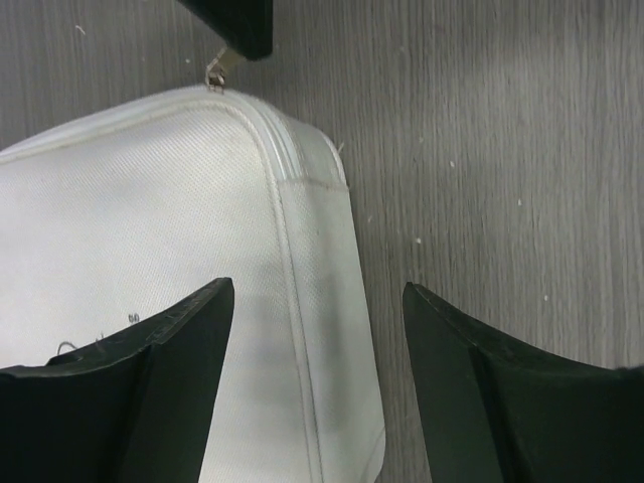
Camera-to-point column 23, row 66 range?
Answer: 34.5 cm
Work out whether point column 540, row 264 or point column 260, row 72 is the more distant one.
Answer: Point column 260, row 72
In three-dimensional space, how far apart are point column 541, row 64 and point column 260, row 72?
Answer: 17.4 cm
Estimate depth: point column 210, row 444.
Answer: 19.3 cm
